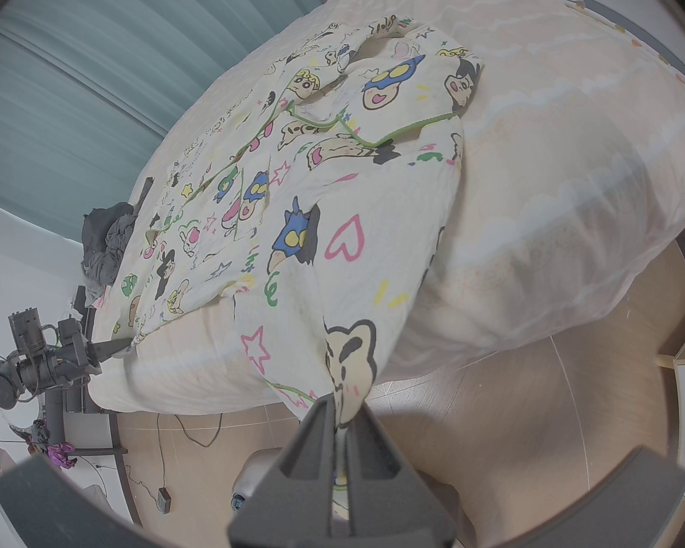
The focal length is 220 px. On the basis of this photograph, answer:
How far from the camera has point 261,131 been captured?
8.48 inches

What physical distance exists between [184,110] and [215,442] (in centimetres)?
196.0

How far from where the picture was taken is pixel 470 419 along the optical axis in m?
0.375

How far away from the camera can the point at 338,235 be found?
0.096m

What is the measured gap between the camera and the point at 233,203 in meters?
0.200

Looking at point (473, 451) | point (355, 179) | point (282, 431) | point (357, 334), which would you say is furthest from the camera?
point (282, 431)

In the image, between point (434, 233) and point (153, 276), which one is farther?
point (153, 276)

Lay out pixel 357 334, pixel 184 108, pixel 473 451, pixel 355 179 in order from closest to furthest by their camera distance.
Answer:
1. pixel 357 334
2. pixel 355 179
3. pixel 473 451
4. pixel 184 108

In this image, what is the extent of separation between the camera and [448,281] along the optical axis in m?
0.110

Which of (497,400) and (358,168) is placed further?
(497,400)

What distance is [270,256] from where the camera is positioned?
13.4 centimetres

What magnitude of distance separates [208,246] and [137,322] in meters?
0.221

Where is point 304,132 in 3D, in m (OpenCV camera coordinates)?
(-0.033, -0.129, 0.176)

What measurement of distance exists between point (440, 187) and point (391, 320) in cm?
6.1

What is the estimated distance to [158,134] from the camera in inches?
43.15

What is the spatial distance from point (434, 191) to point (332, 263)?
0.054 metres

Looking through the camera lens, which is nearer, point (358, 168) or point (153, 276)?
point (358, 168)

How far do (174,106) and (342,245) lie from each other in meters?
1.851

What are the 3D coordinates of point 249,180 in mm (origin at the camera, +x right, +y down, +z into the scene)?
(-91, -93, 195)

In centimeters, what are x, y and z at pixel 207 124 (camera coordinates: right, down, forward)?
(-34.8, -39.7, 44.3)

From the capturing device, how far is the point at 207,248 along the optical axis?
199 millimetres

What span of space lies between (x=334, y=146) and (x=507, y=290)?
5.30 inches

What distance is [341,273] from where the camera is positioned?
0.089 meters
